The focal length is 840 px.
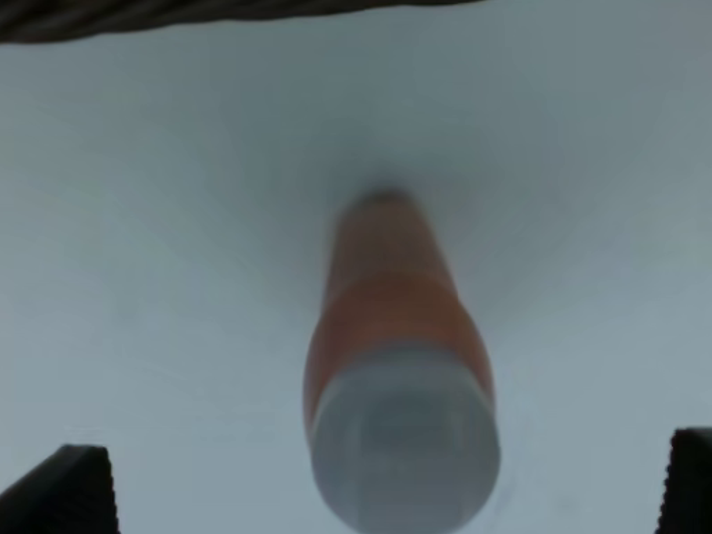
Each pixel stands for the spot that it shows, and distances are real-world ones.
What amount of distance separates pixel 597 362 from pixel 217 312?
0.099 meters

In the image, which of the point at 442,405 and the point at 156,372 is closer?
the point at 442,405

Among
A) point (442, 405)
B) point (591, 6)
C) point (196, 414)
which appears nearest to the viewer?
point (442, 405)

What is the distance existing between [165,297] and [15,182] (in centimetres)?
4.5

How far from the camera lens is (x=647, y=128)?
207mm

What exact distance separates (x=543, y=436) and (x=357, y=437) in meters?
0.121

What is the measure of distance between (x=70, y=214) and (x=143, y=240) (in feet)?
0.061

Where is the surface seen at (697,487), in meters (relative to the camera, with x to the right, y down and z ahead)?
(0.043, 0.028, 0.108)

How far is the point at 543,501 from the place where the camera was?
229mm

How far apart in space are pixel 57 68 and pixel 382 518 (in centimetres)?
13.9

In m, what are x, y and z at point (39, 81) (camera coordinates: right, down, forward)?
(-0.075, -0.044, 0.203)

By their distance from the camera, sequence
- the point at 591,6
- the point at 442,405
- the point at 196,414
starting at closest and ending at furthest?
the point at 442,405, the point at 591,6, the point at 196,414

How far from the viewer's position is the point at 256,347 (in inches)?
8.59

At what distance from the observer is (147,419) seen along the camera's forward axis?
0.222m

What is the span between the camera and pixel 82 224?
0.692 feet

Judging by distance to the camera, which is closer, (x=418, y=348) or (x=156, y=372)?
(x=418, y=348)

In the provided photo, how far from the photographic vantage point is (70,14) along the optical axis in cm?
11.4

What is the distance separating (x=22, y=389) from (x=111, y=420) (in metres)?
0.024

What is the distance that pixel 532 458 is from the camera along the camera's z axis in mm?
226

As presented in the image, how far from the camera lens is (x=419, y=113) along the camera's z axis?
0.206 metres

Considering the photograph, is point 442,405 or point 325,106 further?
point 325,106

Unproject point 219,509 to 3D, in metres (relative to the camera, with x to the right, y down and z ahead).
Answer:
(-0.036, 0.064, 0.228)

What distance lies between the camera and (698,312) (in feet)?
0.718
